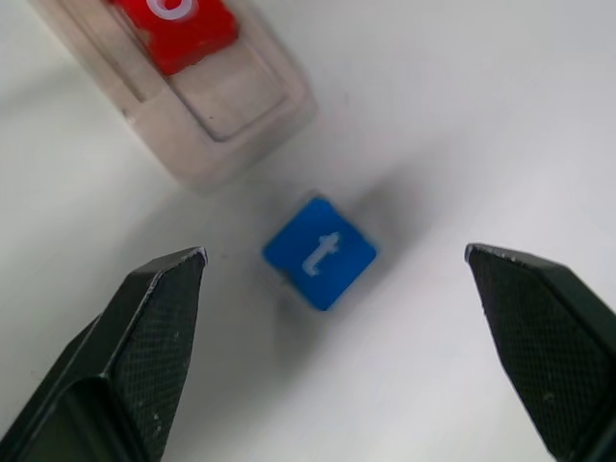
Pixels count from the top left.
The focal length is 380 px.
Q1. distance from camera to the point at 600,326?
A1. Around 61 millimeters.

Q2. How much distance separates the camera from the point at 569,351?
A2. Around 65 millimeters.

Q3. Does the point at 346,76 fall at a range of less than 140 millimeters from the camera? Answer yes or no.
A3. No.

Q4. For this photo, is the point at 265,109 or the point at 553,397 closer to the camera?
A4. The point at 553,397.

